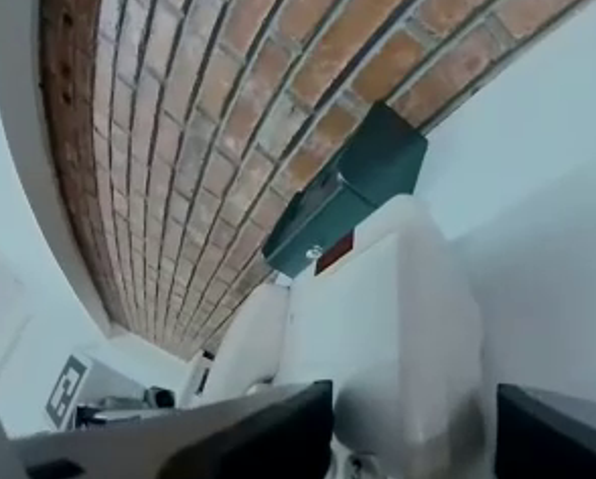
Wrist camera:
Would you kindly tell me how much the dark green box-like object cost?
I'm sorry, but I can't tell its price from the photo.
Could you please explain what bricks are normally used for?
Bricks are normally used for building walls and other structures.
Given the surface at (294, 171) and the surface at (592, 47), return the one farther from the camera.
the surface at (294, 171)
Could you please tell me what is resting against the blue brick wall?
The brick surface is actually reddish-brown and tan rather than blue, and a dark green box-like object is next to it.
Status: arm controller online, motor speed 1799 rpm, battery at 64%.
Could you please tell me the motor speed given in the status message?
The motor speed given is 1799 rpm.
